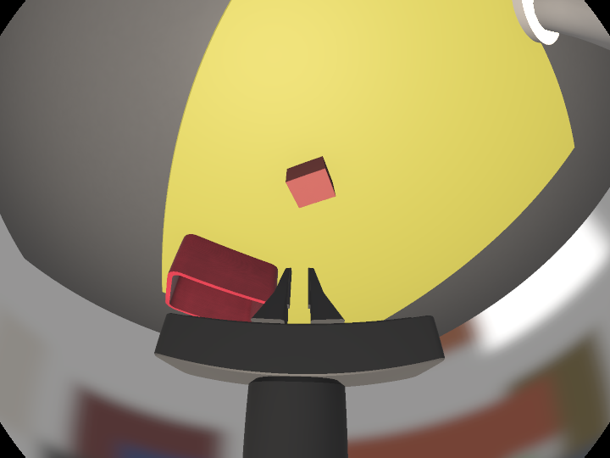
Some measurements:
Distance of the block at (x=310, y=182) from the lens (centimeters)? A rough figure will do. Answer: 22 centimeters
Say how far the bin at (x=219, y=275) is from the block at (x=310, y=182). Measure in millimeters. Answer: 180 millimeters
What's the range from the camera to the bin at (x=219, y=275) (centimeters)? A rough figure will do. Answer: 29 centimeters
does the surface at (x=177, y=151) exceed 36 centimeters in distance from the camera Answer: no
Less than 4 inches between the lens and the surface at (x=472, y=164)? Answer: no
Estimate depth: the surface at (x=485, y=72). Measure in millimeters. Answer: 150 millimeters
